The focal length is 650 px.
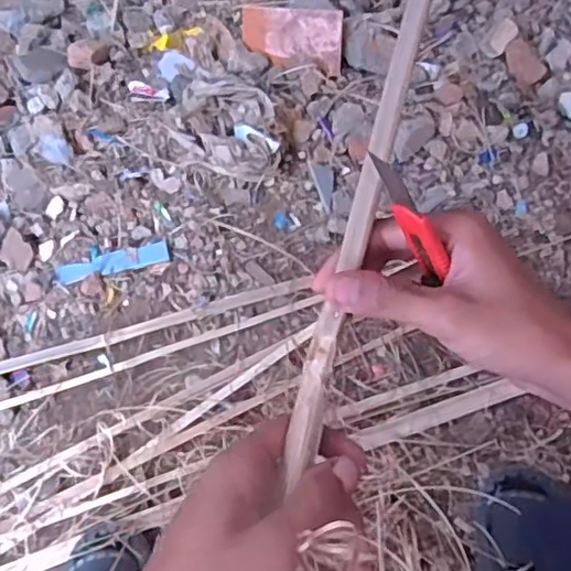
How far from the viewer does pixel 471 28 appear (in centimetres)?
128.7

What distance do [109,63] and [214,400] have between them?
712 millimetres

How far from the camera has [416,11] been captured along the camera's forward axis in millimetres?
364

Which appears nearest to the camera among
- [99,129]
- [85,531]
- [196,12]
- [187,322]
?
[85,531]

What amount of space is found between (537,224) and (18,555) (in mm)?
941

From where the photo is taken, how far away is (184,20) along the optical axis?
1313 mm

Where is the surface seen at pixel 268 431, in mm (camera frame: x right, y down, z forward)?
(-9, 77, 353)

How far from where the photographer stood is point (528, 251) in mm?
1120

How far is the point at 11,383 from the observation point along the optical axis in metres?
1.005

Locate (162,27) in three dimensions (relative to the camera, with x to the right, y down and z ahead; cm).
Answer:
(-25.9, -54.5, 133.4)

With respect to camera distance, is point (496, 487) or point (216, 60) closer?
point (496, 487)

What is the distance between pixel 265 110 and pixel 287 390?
19.42 inches

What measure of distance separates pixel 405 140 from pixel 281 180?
23.4cm

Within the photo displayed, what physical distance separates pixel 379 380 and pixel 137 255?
17.82 inches

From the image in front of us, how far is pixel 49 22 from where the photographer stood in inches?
52.70

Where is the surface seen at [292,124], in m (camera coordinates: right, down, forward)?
(0.013, -0.297, 1.182)

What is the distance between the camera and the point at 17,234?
110.1cm

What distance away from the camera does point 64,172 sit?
3.766 feet

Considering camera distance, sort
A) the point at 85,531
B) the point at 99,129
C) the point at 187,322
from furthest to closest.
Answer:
the point at 99,129 > the point at 187,322 > the point at 85,531

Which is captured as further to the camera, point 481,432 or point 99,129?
point 99,129

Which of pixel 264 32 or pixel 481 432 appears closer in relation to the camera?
pixel 481 432

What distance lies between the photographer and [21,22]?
1322 mm

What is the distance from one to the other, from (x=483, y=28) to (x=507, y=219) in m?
0.414
